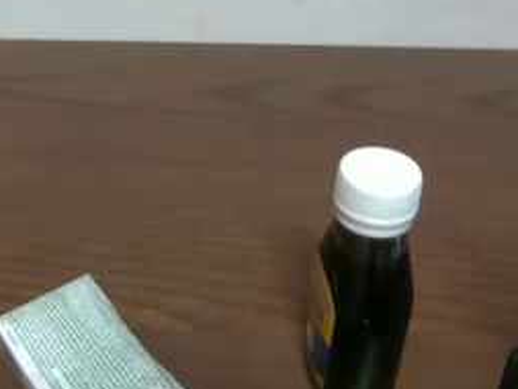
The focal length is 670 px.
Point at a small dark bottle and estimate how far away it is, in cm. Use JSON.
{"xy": [361, 283], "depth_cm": 24.2}
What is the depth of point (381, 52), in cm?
58.1
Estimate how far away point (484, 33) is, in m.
0.571
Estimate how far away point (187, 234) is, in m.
0.382
